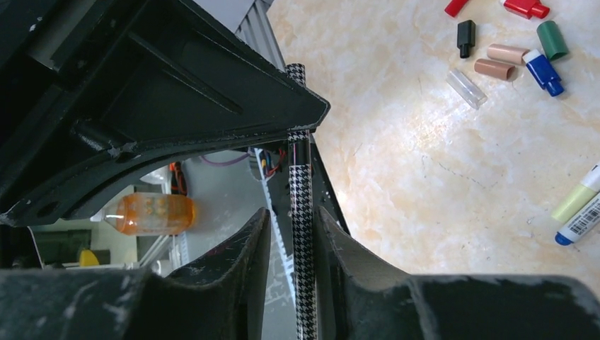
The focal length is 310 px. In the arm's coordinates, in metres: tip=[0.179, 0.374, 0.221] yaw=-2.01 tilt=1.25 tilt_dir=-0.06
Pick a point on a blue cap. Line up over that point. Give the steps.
Blue cap: pixel (563, 241)
Spot straight below the gripper: (457, 225)
Offset right in the picture ≈ 0.077 m
Offset up in the picture ≈ -0.014 m
Picture right, in the arm's axes = (cos(yaw), sin(yaw)) = (cos(-2.01), sin(-2.01)) = (-0.425, -0.905)
Picture up, in the arm's axes = (-sin(yaw), cos(yaw)) = (0.905, -0.425)
Move = offset right × picture right + offset up × picture up = 0.077 × (-0.425, -0.905) + (-0.014) × (0.905, -0.425) = (-0.045, -0.064) m
Target = tip + move = (0.179, 0.374) + (-0.045, -0.064) = (0.134, 0.310) m
Distance to move = √((-0.045)² + (-0.064)²) = 0.078 m
Lined up before the move (within 0.02 m)? 0.078 ≥ 0.02, so no
